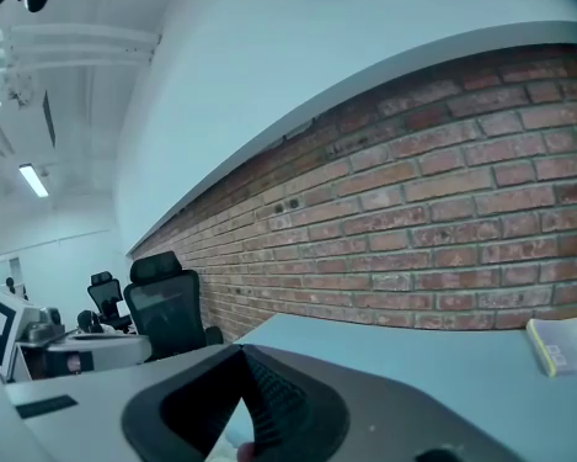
[request] Between the surface at (220, 334) and the surface at (101, 187), what's closest to the camera?
[reply] The surface at (220, 334)
[request] Depth to the surface at (193, 316), please.
[reply] 968 millimetres
[request] From the camera, how far is the surface at (107, 155)?
[reply] 2177 millimetres
[request] Does the surface at (110, 138) appear closer to the camera than the surface at (268, 286) in this picture? Return a boolean.
[reply] False
[request] If you measured straight from the surface at (101, 187) to the surface at (220, 334) with a ruler, what would you get?
[reply] 4465 millimetres
[request] So is the surface at (183, 302) further from the camera than 2000 millimetres, would you say? Return a boolean.
[reply] False
[request] Estimate, in the real 3D scene, the distance from the surface at (193, 316) to the surface at (183, 302).
[reply] 107 millimetres
